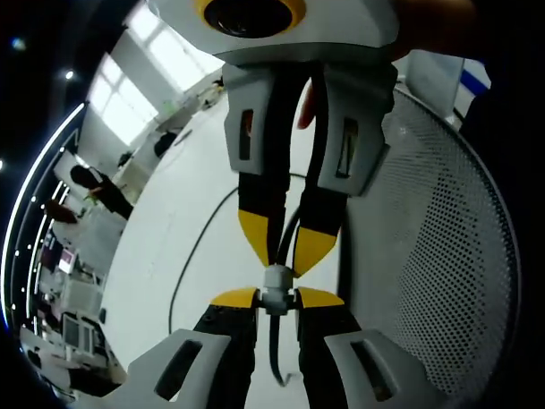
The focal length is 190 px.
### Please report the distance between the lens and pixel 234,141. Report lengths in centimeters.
9.2cm.

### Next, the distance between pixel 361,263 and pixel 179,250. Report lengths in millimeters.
484mm.

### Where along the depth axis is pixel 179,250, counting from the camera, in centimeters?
50.7cm.

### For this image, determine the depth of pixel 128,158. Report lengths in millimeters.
2367mm.

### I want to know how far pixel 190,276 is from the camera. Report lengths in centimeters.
42.8cm.

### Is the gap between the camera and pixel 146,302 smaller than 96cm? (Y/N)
Y.

